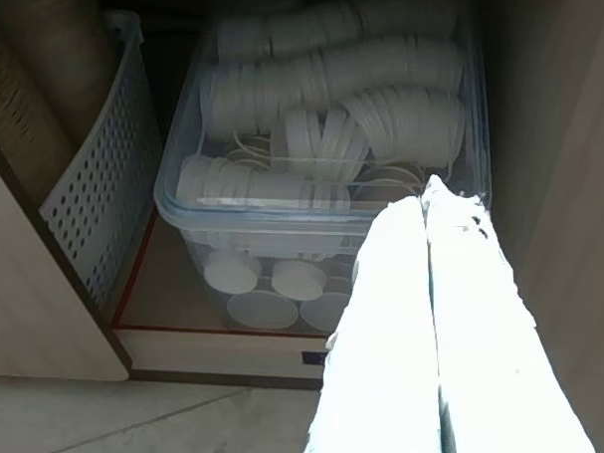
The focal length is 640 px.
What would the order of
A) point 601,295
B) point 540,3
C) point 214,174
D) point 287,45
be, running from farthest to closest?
point 287,45 → point 214,174 → point 540,3 → point 601,295

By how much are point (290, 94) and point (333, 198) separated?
0.147m

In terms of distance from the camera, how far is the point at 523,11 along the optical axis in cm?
53.8

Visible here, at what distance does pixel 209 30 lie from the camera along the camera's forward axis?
71.2cm

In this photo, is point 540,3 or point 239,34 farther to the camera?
point 239,34

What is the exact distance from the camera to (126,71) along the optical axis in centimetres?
76.0

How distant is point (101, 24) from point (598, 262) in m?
0.602

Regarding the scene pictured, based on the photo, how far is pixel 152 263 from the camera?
81.9 centimetres

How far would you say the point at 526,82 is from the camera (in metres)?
0.514

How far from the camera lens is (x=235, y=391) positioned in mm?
777

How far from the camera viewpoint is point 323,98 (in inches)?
26.13

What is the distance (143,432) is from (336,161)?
394 mm

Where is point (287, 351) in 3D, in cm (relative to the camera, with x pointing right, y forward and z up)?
(-1.4, 69.1, -13.5)

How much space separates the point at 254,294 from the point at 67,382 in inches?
11.20

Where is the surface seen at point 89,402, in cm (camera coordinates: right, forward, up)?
(-24.9, 78.4, -21.0)

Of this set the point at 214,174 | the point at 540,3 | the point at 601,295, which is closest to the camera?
the point at 601,295

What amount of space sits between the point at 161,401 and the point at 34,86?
0.377 meters

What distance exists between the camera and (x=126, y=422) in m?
0.766

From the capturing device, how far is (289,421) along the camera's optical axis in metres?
0.747

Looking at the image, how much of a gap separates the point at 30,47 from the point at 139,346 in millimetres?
325

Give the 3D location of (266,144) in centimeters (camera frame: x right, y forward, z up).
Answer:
(-3.4, 66.4, 8.2)

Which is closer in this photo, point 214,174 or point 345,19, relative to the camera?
point 214,174

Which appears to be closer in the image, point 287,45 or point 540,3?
point 540,3
